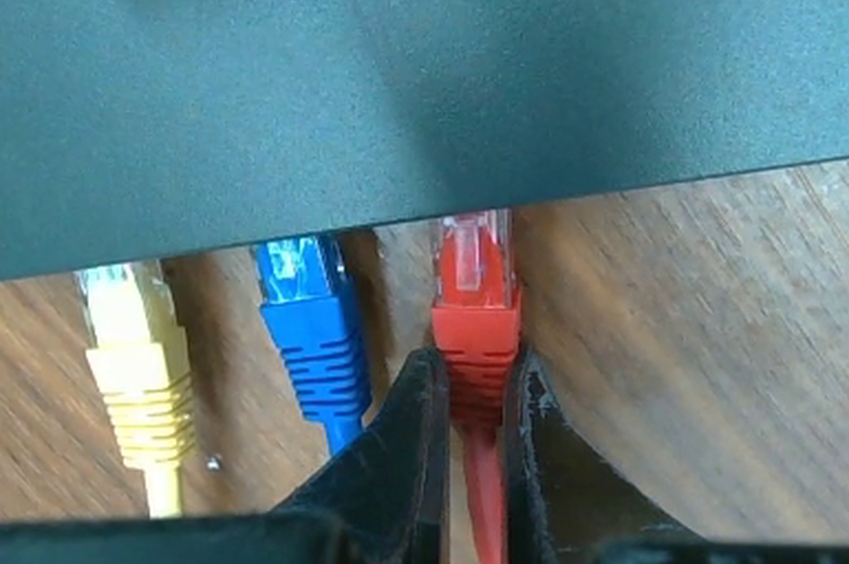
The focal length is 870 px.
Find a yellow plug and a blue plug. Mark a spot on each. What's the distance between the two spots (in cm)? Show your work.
Yellow plug: at (137, 353), depth: about 14.3 cm
Blue plug: at (307, 289), depth: about 13.4 cm
Difference across the image: about 3.2 cm
Depth difference = 14.3 - 13.4 = 0.9 cm
Total distance = sqrt(difference across the image^2 + depth difference^2) = sqrt(3.2^2 + 0.9^2) = 3.3 cm
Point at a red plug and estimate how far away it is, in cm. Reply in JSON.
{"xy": [479, 294], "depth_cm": 12.8}
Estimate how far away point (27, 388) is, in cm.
16.4
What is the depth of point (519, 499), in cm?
8.5
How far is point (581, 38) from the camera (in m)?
0.106
